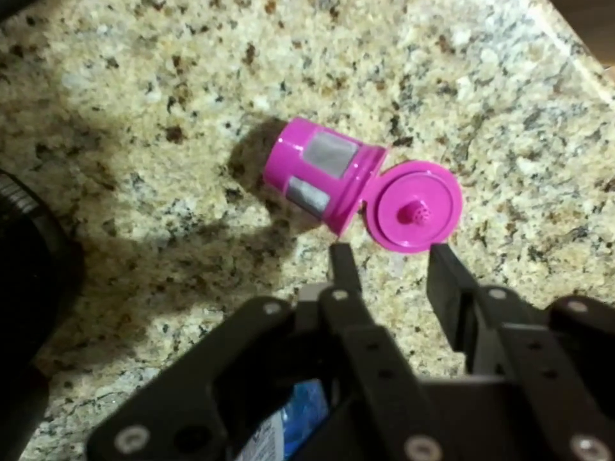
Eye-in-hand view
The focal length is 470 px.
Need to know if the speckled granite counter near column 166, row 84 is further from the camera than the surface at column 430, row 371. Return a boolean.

false

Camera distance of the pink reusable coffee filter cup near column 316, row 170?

Around 20.0 cm.

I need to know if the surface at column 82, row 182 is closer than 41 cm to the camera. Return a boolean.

true

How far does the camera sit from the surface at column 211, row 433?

8.3 cm from the camera.

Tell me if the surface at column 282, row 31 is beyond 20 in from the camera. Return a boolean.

false

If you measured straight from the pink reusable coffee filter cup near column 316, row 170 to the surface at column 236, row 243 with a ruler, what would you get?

Best guess: 7.6 cm.

